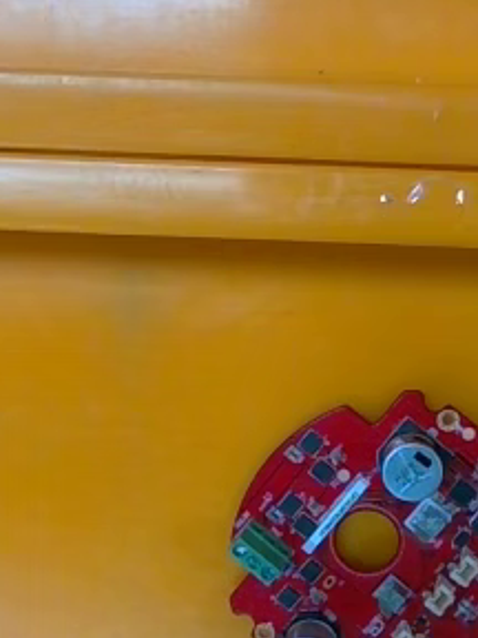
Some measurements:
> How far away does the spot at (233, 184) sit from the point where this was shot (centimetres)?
Somewhere near 17.8 centimetres.
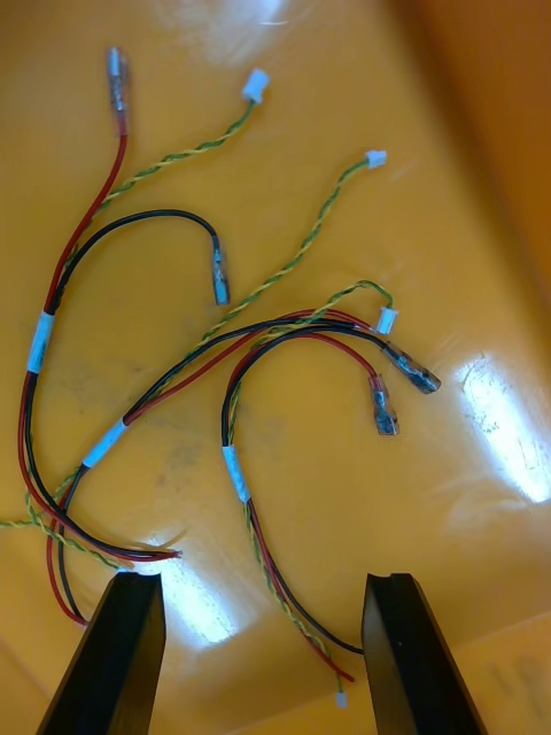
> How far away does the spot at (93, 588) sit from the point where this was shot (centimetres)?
Somewhere near 19.2 centimetres.
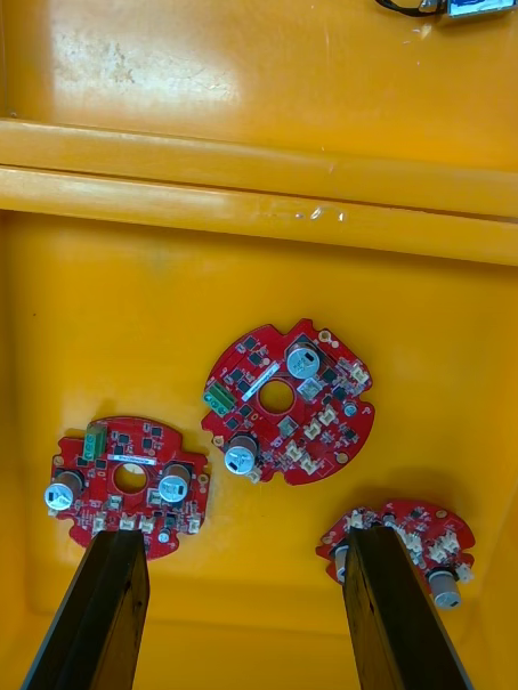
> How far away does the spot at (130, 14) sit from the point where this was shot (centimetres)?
Somewhere near 19.2 centimetres.
